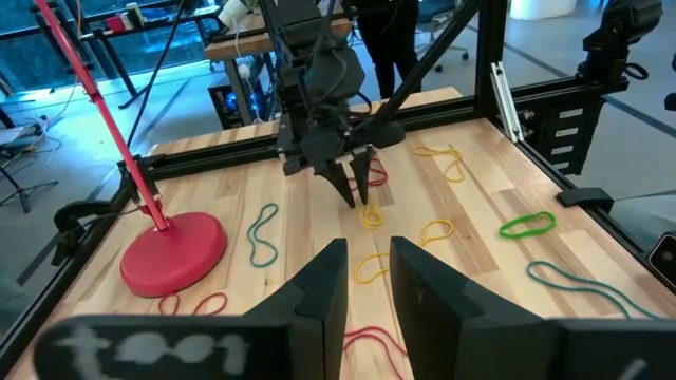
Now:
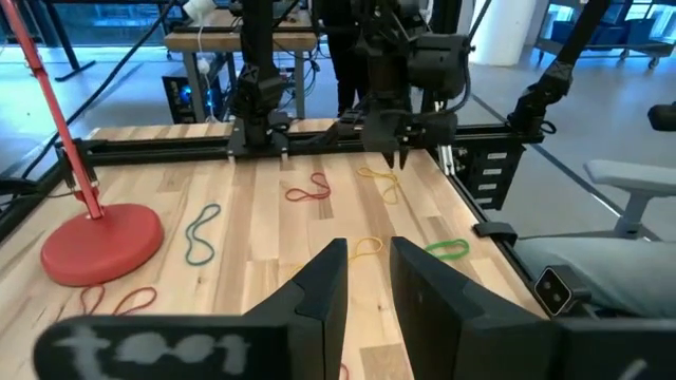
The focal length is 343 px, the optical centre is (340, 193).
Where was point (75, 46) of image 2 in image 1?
[131, 74]
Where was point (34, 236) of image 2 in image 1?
[113, 253]
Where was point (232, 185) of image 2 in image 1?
[287, 182]
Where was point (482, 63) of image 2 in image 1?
[529, 18]
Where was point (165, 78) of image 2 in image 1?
[211, 89]
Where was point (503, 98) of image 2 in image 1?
[561, 52]
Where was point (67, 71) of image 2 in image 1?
[127, 98]
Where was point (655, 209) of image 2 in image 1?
out of view
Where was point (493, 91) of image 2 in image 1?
[548, 46]
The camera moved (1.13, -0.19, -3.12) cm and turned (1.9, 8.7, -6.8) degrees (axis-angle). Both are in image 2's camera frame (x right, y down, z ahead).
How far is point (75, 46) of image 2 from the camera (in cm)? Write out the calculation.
In image 1: (131, 74)
Lens distortion: small
Corrected for the turn = (131, 74) rotated by (-1.9, -8.7, 6.8) degrees = (73, 45)
Shift in x = 73 - 75 = -2 px, too small to triangulate
Depth by eye: about 414.6 cm
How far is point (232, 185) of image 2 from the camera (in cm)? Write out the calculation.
In image 1: (287, 182)
Lens distortion: small
Corrected for the turn = (287, 182) rotated by (-1.9, -8.7, 6.8) degrees = (233, 184)
Shift in x = 233 - 232 = 1 px, too small to triangulate
Depth by eye: about 63.4 cm
